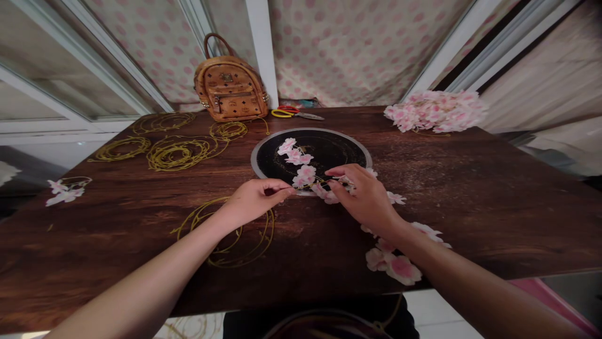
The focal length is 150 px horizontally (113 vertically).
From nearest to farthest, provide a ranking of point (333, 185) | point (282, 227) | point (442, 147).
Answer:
point (333, 185) < point (282, 227) < point (442, 147)

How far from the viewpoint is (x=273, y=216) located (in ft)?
0.893

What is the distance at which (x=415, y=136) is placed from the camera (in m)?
0.456

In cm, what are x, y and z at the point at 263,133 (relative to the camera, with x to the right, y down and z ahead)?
(-10.0, -14.6, 47.1)

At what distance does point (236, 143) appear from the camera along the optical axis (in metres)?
0.431

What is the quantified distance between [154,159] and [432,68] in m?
0.990

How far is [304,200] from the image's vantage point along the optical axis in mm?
301

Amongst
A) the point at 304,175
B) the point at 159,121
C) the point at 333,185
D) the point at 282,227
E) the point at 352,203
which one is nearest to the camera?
the point at 352,203

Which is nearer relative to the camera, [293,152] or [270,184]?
[270,184]

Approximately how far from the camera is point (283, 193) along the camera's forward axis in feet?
0.812

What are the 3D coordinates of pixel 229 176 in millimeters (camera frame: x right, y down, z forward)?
(-153, 27, 345)

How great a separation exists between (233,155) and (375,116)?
54.7cm

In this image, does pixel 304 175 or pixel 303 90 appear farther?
pixel 303 90

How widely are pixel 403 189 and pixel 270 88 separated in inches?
22.67

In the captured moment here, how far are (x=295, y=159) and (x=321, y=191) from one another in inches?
4.87

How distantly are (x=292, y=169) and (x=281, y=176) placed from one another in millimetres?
37

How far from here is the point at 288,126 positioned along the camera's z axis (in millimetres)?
499

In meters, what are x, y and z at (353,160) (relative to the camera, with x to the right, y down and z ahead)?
(0.154, -0.023, 0.383)

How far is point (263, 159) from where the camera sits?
38.4 centimetres

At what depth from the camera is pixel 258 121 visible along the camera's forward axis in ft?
1.733

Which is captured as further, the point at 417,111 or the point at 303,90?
the point at 303,90

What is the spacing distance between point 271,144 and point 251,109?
0.180 m

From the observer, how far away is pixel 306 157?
36.6 centimetres
